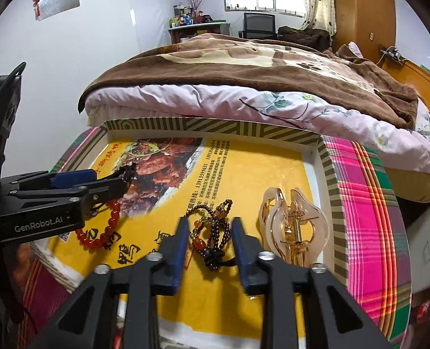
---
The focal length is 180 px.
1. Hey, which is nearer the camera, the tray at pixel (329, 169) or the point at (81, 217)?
The point at (81, 217)
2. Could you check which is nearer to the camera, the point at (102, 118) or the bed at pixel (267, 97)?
The bed at pixel (267, 97)
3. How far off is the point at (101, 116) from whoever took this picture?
About 59 centimetres
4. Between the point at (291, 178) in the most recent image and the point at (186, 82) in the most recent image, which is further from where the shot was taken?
The point at (186, 82) in the most recent image
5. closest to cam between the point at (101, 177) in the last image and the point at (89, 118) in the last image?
The point at (101, 177) in the last image
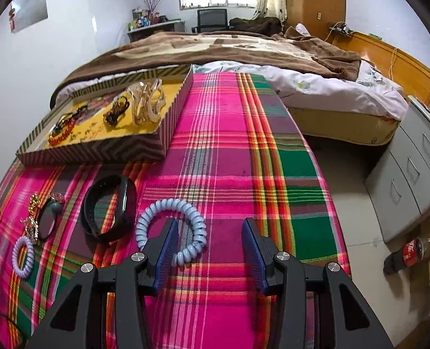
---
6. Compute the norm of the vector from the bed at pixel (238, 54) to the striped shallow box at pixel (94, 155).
About 80 centimetres
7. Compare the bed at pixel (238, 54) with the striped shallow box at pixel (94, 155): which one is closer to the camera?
The striped shallow box
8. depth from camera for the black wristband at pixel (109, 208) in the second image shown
About 14 centimetres
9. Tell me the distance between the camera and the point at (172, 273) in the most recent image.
About 11 centimetres
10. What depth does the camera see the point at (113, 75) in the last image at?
About 58 centimetres
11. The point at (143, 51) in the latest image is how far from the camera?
About 76 centimetres
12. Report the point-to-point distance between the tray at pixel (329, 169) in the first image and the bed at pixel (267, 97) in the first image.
About 35 centimetres
